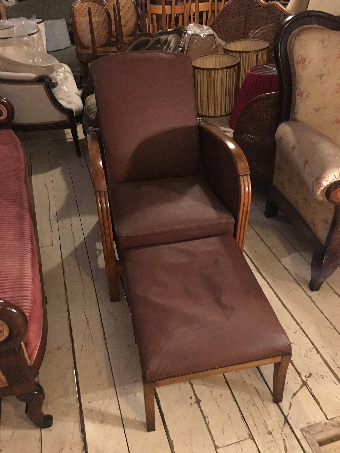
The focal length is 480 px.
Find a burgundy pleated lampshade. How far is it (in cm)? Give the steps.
Pixel: (255, 87)
Endpoints: (229, 123), (274, 64)
Span in pixels = sqrt((274 - 229)^2 + (123 - 64)^2) = 74 px
True span: about 38.7 cm
Depth = focal length * true span / span in pixels = 480 * 38.7 / 74 = 251.0 cm
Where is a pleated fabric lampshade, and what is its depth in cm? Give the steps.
Pixel: (216, 83)
Endpoints: (212, 116), (219, 53)
Span in pixels = sqrt((219 - 212)^2 + (116 - 53)^2) = 63 px
True span: about 32.5 cm
Depth = focal length * true span / span in pixels = 480 * 32.5 / 63 = 247.6 cm
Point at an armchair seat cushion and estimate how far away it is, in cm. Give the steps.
Pixel: (166, 212)
Endpoints: (111, 212), (229, 211)
Span in pixels = sqrt((229 - 111)^2 + (212 - 211)^2) = 118 px
True span: about 52.5 cm
Depth = focal length * true span / span in pixels = 480 * 52.5 / 118 = 213.6 cm
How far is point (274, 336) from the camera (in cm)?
175.8
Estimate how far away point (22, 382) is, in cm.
174.4
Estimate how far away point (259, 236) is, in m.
2.63
